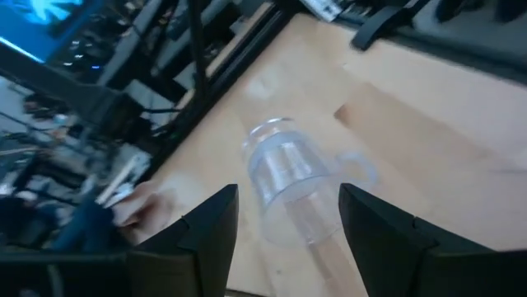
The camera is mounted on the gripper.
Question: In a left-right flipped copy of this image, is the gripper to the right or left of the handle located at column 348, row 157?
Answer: right

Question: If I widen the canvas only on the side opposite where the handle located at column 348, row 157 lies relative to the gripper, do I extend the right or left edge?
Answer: left

